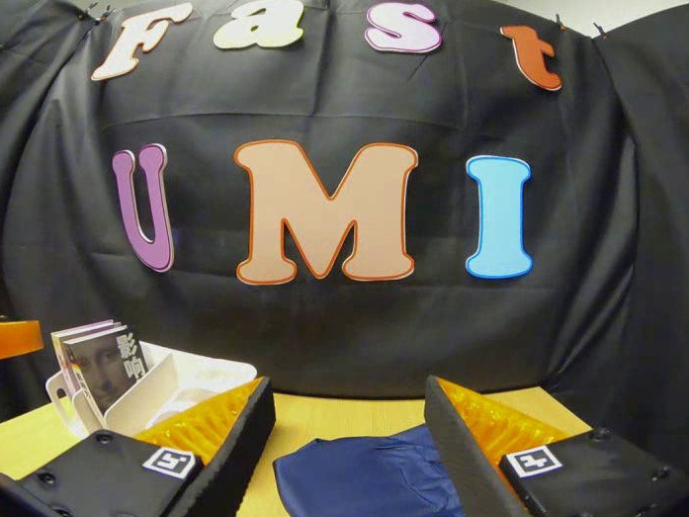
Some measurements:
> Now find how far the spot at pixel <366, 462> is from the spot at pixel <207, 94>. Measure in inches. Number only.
33.1
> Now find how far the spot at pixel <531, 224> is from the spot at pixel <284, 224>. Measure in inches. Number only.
21.2
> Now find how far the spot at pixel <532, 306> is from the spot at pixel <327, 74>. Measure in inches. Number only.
29.3
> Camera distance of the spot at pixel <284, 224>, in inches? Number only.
23.1
